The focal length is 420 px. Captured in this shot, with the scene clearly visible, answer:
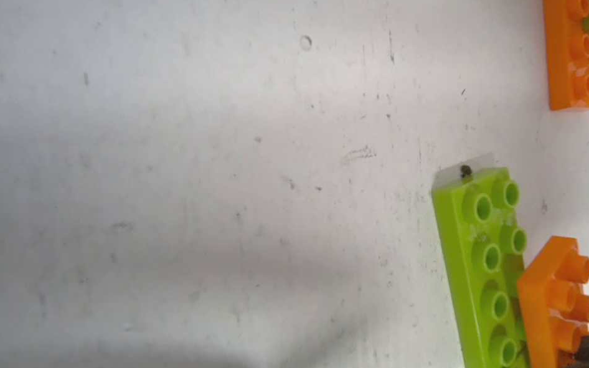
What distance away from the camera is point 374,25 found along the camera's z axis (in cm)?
11.9

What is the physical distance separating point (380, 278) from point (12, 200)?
8.5 cm

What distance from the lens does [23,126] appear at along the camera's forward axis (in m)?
0.083

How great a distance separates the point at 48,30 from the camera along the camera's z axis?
0.278 ft

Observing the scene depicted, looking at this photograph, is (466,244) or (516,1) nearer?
(466,244)

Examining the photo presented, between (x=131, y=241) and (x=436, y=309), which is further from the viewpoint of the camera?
(x=436, y=309)

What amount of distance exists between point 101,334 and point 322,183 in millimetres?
57

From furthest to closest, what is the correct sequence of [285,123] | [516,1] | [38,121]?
[516,1] > [285,123] > [38,121]

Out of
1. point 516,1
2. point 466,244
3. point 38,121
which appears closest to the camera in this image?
point 38,121

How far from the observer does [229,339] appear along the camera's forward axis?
99 mm

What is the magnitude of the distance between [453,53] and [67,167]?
0.115m

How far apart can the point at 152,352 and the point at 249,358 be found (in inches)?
0.84

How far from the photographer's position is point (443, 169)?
0.437 feet

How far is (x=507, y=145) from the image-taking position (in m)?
0.151

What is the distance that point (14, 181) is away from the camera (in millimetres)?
83

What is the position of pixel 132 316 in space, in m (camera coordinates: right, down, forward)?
(-0.031, 0.025, 0.090)

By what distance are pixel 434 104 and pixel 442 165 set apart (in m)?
0.019

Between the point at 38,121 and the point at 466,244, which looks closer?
the point at 38,121

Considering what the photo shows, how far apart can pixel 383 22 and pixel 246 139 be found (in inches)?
2.16

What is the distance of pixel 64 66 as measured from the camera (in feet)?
0.281

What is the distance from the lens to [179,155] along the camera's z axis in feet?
0.311

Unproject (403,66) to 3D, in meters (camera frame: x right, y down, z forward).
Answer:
(0.034, -0.034, 0.125)

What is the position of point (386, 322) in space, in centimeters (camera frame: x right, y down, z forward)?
(2.8, 3.8, 12.0)
